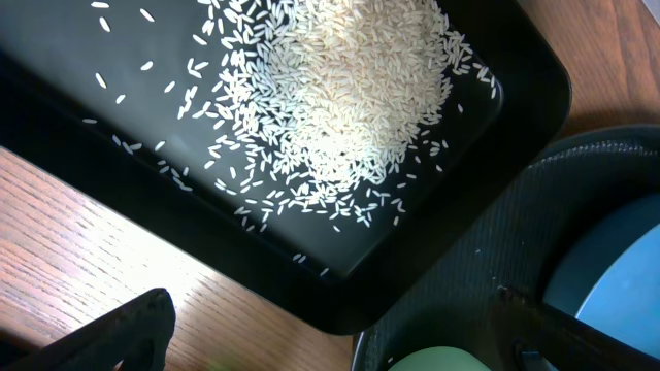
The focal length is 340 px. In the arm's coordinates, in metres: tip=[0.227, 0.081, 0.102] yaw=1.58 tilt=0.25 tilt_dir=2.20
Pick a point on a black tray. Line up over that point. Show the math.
Black tray: at (58, 49)
Where the gripper would land: (294, 186)
Gap right in the picture ≈ -0.108 m
Gap up in the picture ≈ 0.074 m
Picture right, in the arm's axes = (cos(yaw), sin(yaw)) = (cos(1.58), sin(1.58)) = (-0.009, 1.000)
Picture up, in the arm's axes = (-sin(yaw), cos(yaw)) = (-1.000, -0.009)
Move = gap right · picture right + gap up · picture up = -0.108 · (-0.009, 1.000) + 0.074 · (-1.000, -0.009) = (-0.073, -0.109) m
New position = tip + move = (0.227, 0.081) + (-0.073, -0.109) = (0.154, -0.028) m
Distance to move = √((-0.073)² + (-0.109)²) = 0.131 m
Lined up before moving (within 0.02 m)? 0.131 ≥ 0.02, so no
